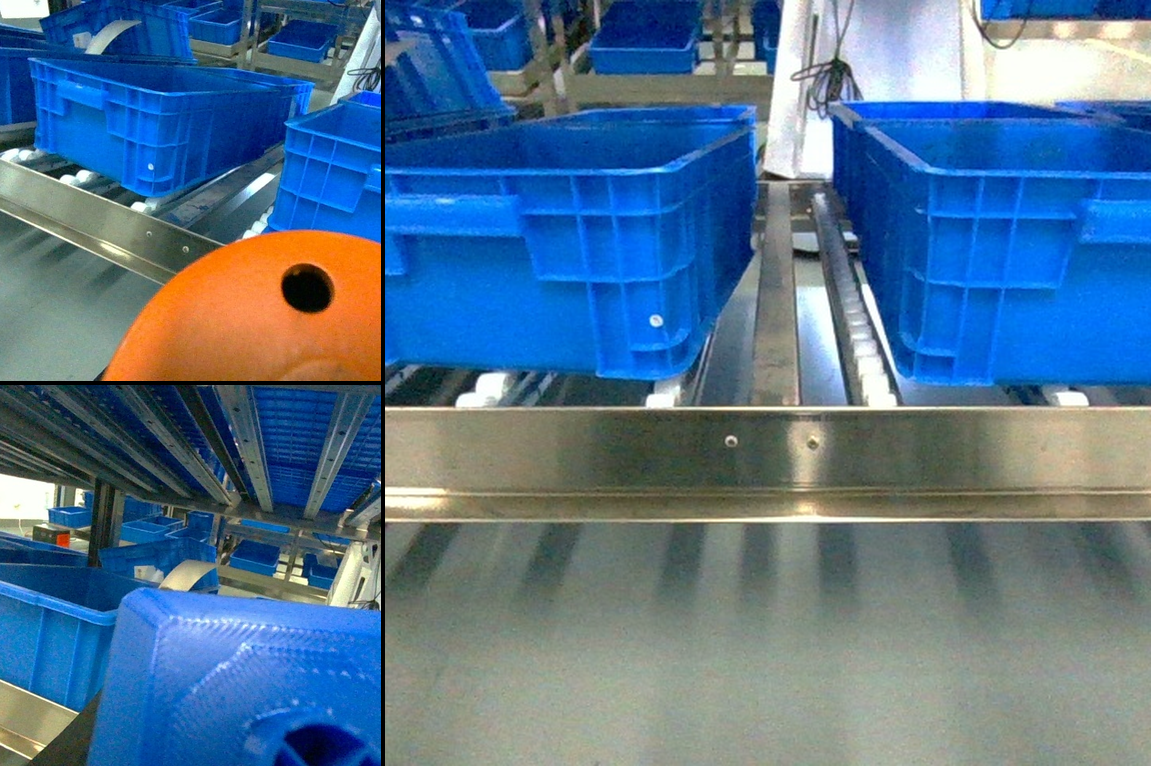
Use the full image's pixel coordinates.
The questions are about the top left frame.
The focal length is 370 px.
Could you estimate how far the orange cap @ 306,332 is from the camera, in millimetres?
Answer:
66 mm
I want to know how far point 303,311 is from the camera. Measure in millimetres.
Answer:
72 mm
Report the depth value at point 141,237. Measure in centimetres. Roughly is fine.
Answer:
50 cm
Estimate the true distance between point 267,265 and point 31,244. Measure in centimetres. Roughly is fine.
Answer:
105 cm
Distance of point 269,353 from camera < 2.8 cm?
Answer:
no
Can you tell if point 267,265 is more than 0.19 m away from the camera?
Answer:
no
